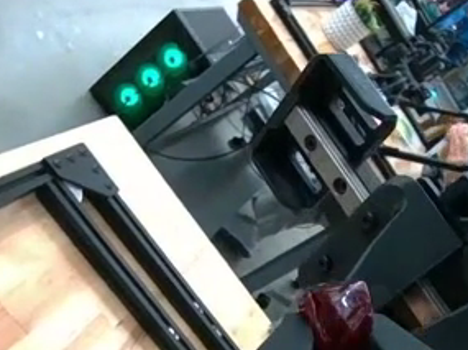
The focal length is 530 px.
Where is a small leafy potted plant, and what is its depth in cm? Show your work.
Pixel: (352, 23)
Edges: (343, 3), (361, 40)
Span in pixels = sqrt((361 - 343)^2 + (40 - 3)^2) = 41 px
Actual span ≈ 13.4 cm
Depth = focal length * actual span / span in pixels = 530 * 13.4 / 41 = 173.2 cm
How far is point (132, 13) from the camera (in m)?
2.54
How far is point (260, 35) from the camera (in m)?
1.37
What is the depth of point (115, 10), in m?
2.45
